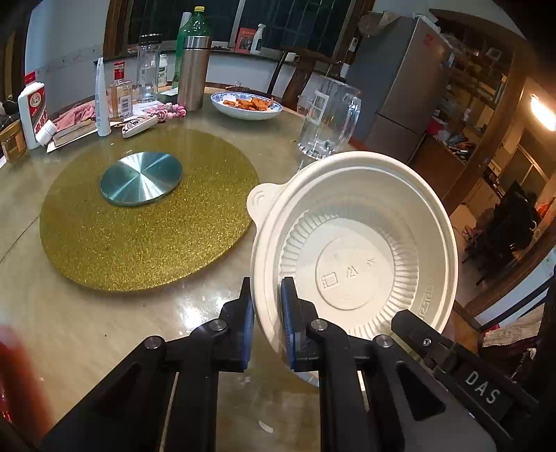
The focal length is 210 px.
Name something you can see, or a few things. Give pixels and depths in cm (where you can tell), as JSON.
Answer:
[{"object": "gold glitter turntable", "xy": [146, 216], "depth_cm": 21.2}, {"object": "blue-patterned plate", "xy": [246, 104], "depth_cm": 48.7}, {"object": "glass mug", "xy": [327, 118]}, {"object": "steel flask", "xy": [193, 77], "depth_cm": 37.2}, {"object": "white disposable bowl", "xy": [354, 243], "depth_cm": 15.8}]

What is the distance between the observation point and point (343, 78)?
1364mm

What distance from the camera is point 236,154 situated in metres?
0.334

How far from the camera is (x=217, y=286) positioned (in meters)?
0.204

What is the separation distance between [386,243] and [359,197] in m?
0.048

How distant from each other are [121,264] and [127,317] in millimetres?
51

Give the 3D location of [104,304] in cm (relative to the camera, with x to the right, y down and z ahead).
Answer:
(-15.9, 7.5, 15.5)

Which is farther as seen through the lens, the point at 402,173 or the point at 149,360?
the point at 402,173

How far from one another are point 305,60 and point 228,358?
1446mm

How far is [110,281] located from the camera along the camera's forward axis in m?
0.154

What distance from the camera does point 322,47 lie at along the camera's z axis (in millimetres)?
1322

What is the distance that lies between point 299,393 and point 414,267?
148 mm

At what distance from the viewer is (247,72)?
1.261 m

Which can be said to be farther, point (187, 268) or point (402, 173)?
point (187, 268)

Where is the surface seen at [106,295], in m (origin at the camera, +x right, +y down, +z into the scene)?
(-0.160, 0.067, 0.161)

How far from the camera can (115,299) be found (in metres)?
0.162

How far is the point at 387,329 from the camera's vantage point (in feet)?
0.427

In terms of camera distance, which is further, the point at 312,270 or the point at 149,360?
the point at 312,270
